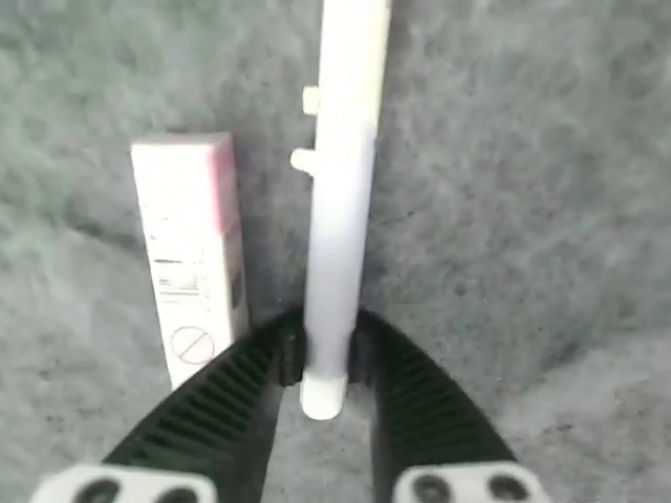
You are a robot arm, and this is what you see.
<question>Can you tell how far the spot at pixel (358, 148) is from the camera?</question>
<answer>9.2 centimetres</answer>
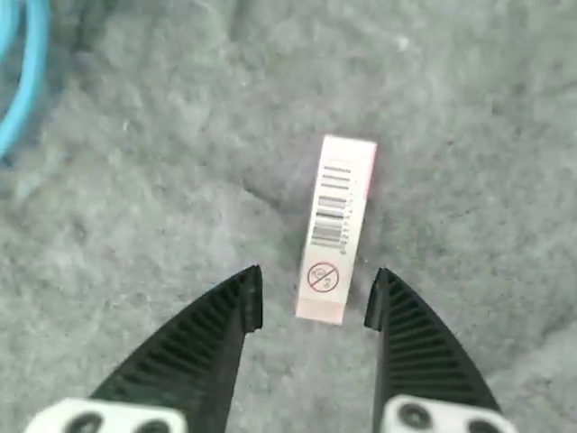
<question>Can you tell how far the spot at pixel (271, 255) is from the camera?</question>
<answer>14.1 centimetres</answer>
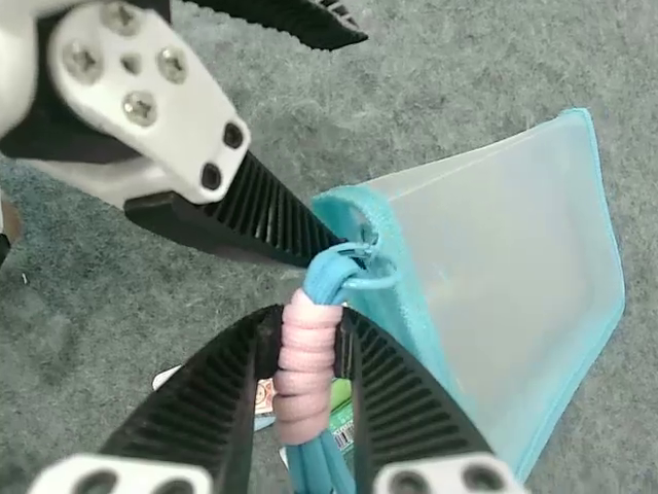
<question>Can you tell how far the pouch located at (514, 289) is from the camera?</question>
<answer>26.0 centimetres</answer>
